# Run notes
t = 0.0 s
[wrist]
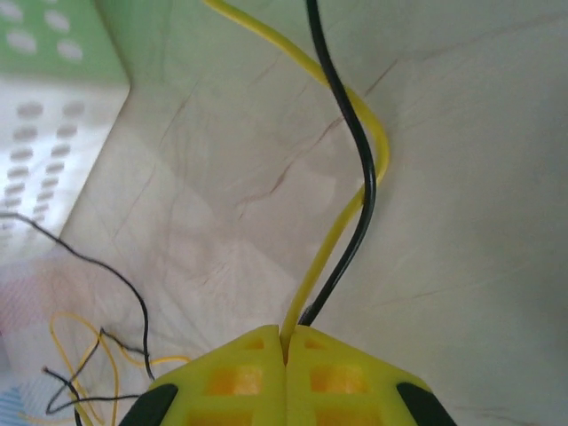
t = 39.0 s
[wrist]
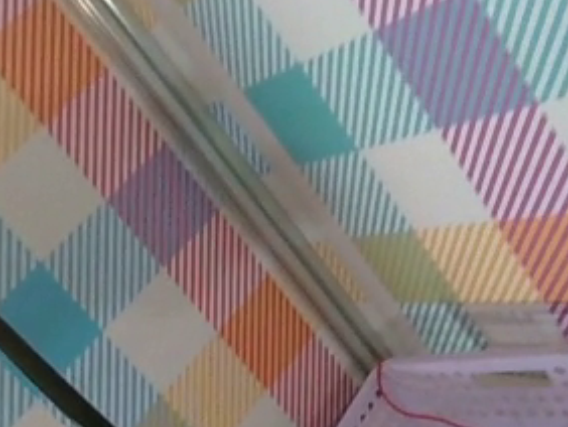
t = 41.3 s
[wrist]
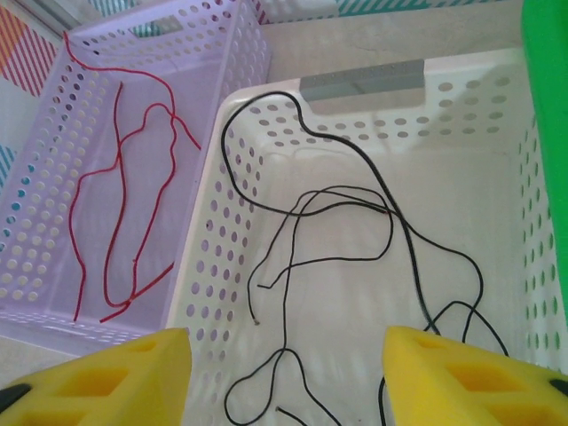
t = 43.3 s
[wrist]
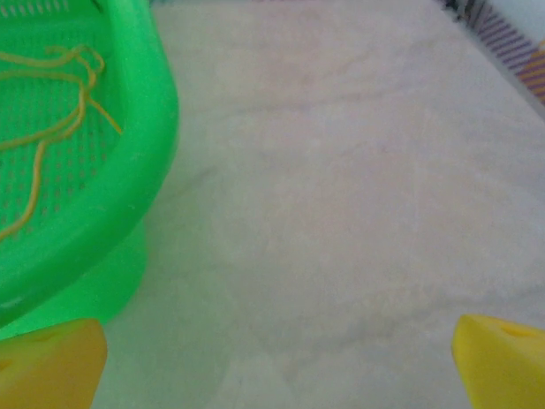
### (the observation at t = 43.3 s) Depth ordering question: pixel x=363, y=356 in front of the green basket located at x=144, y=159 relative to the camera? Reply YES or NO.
NO

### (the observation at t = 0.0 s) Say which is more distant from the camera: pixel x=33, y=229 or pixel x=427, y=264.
That would be pixel x=33, y=229.

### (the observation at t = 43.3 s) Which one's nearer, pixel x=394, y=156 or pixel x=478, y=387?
Pretty sure it's pixel x=478, y=387.

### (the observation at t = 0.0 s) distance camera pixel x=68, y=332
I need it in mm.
I'd estimate 295 mm.

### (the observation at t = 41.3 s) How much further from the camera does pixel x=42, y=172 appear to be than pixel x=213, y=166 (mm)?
Estimated 135 mm.

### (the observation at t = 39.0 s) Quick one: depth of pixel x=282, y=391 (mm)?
Close to 832 mm.

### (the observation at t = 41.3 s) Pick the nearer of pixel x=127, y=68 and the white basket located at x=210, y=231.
The white basket located at x=210, y=231 is in front.

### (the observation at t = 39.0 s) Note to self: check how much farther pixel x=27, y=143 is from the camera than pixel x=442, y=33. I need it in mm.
Around 155 mm deeper.

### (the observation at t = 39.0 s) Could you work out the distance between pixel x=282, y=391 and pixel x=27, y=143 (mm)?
My estimate is 365 mm.

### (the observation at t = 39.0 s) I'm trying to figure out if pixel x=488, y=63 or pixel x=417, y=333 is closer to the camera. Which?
pixel x=488, y=63

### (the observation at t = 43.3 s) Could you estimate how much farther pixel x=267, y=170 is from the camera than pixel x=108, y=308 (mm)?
Around 61 mm deeper.

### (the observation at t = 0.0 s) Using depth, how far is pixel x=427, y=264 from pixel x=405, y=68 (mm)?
About 45 mm apart.

